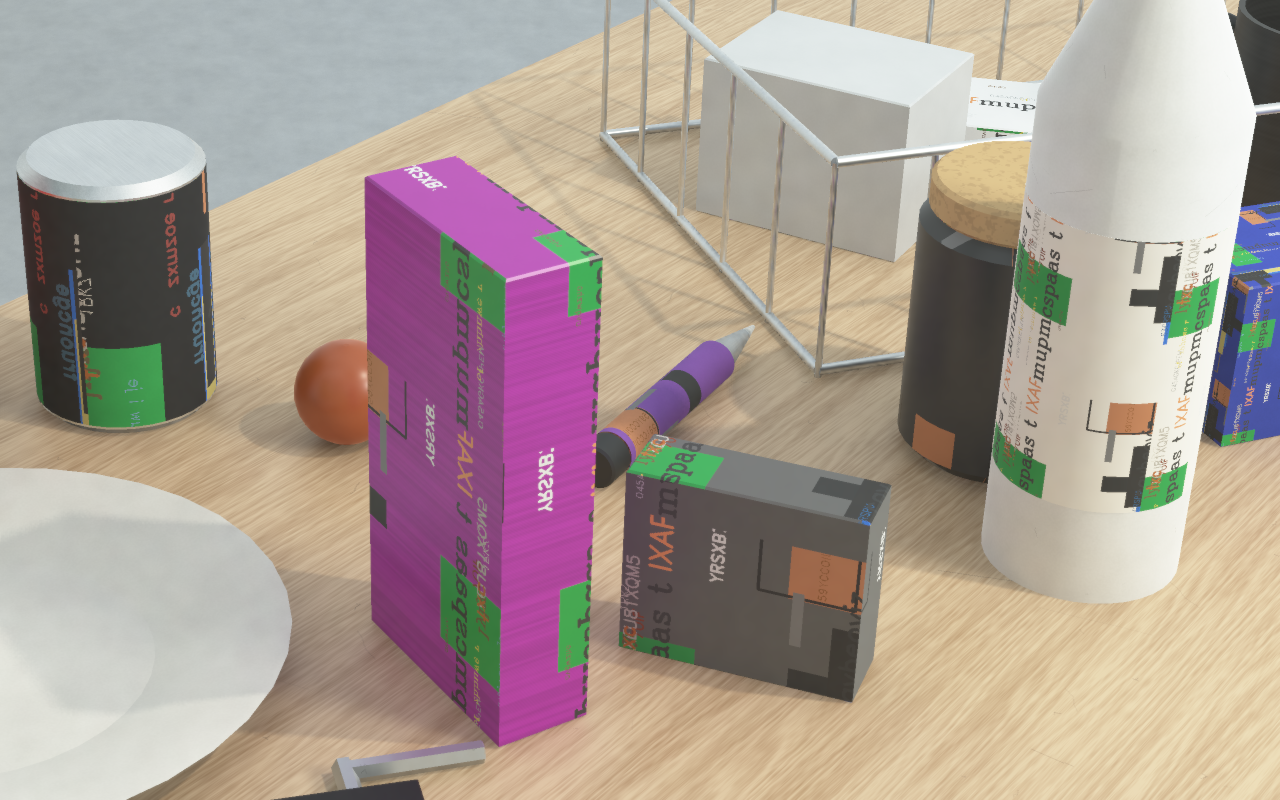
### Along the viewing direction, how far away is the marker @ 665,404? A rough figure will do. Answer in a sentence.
The marker @ 665,404 is at a depth of 1008mm.

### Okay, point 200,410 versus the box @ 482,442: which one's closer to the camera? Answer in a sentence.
Looking at point 200,410 and the box @ 482,442, what sits nearer the lens is the box @ 482,442.

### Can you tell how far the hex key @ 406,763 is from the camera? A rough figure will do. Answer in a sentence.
Measured from the camera, the hex key @ 406,763 is 813mm away.

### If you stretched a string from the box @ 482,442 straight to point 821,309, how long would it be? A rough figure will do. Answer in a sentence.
distance from the box @ 482,442 to point 821,309 is roughly 301mm

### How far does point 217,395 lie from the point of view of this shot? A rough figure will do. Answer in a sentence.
The image puts point 217,395 at a depth of 1034mm.

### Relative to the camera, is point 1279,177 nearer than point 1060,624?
No

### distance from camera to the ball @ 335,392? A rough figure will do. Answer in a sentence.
Looking through the camera, the ball @ 335,392 is about 976mm away.

